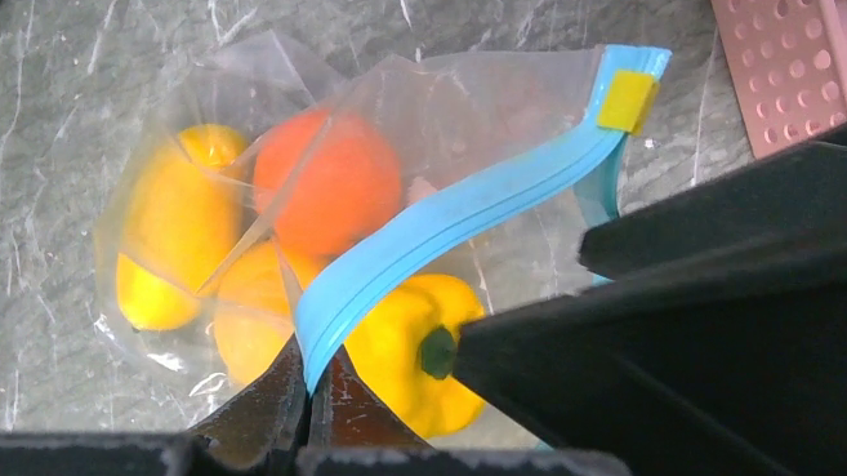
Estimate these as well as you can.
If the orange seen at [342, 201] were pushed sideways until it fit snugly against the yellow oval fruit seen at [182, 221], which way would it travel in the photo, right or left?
left
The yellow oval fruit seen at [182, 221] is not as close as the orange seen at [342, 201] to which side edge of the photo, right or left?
right
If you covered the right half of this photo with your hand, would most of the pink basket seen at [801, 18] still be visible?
no
